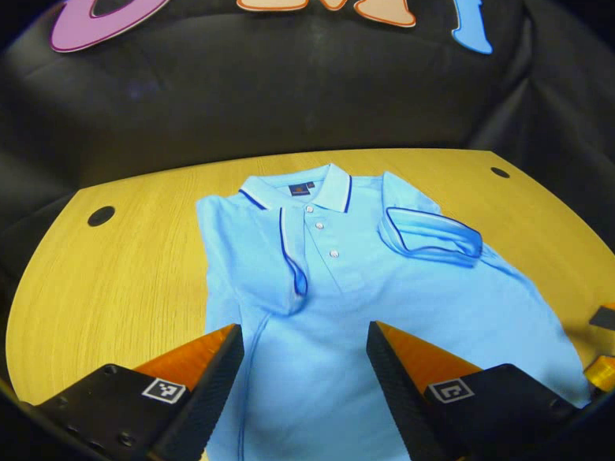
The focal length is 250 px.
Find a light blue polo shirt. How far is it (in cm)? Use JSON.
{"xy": [337, 251], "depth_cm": 25.7}
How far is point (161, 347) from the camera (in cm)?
16.6
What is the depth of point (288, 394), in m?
0.143
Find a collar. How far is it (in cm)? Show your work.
Position in the image: (260, 186)
Endpoints: (243, 184), (351, 188)
Span in pixels = sqrt((351 - 243)^2 + (188 - 184)^2) = 108 px
True span: about 15.5 cm
Distance from the camera = focal length * true span / span in pixels = 250 * 15.5 / 108 = 35.9 cm
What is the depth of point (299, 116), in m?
0.413
